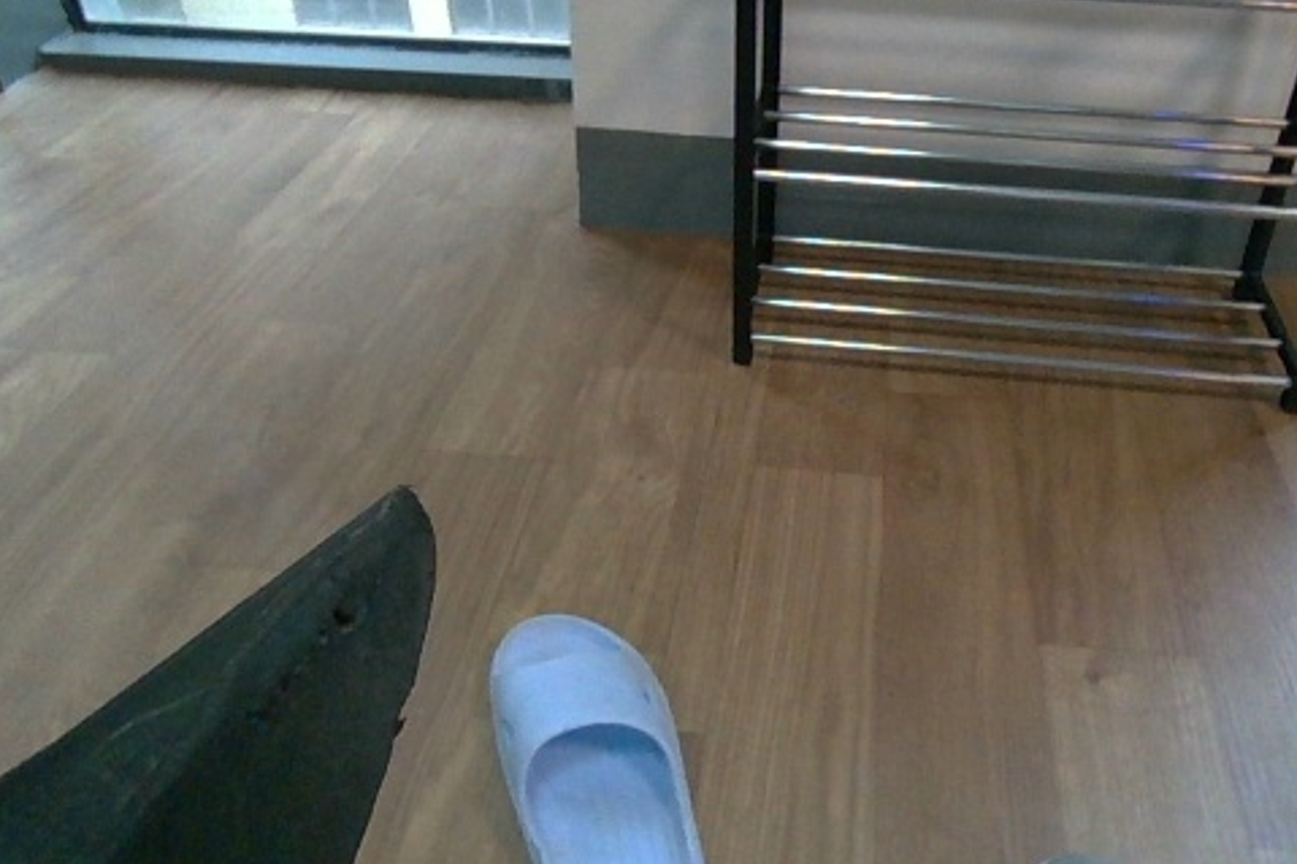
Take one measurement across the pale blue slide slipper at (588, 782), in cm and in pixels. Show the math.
True span ≈ 9.4 cm
Endpoints: (512, 799), (681, 763)
Span in pixels = √((681 - 512)² + (799 - 763)²) = 173 px
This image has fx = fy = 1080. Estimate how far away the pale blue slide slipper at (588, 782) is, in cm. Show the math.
Distance from the camera = focal length · true span / span in pixels = 1080 · 9.4 / 173 = 58.7 cm
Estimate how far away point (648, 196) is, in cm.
112.5
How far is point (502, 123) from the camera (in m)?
1.40
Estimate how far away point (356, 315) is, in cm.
101.2
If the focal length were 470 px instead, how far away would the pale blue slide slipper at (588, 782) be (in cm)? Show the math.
Distance from the camera = focal length · true span / span in pixels = 470 · 9.4 / 173 = 25.5 cm
